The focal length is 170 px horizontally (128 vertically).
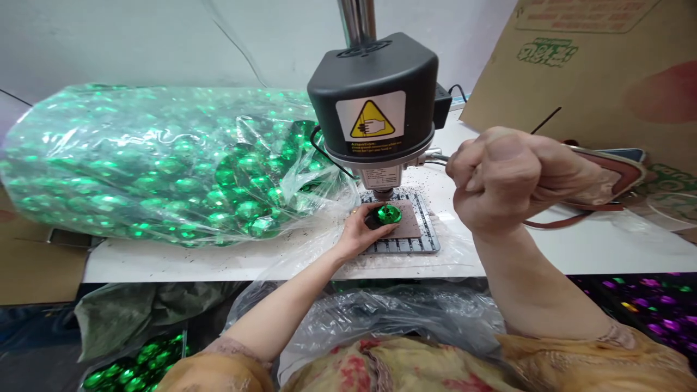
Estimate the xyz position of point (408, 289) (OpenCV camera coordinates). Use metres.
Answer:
(0.142, 0.284, 0.389)

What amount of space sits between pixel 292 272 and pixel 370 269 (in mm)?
170

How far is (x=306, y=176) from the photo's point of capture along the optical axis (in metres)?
0.32

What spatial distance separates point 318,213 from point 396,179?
214mm

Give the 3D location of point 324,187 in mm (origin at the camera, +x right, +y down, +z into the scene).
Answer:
(-56, -31, 444)

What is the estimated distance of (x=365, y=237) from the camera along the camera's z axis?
30.1 centimetres

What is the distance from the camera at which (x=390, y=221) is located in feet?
1.05

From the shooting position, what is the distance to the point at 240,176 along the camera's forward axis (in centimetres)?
39.0

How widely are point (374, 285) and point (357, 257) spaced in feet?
1.58

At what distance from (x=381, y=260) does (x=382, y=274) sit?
1.25 inches

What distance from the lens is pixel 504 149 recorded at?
82 millimetres

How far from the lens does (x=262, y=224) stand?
31.8 centimetres

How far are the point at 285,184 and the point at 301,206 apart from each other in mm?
66

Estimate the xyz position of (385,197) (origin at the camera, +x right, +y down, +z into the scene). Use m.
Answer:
(0.057, 0.004, 0.251)

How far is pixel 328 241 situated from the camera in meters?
0.39

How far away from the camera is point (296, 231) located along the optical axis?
0.43m

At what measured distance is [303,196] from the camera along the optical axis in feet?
1.18
